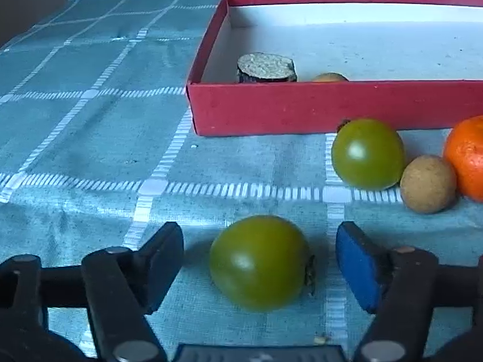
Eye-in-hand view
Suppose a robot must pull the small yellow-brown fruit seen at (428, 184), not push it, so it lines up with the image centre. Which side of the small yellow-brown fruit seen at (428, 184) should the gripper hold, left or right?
Left
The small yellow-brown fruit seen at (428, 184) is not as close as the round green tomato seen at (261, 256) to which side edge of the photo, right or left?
Left
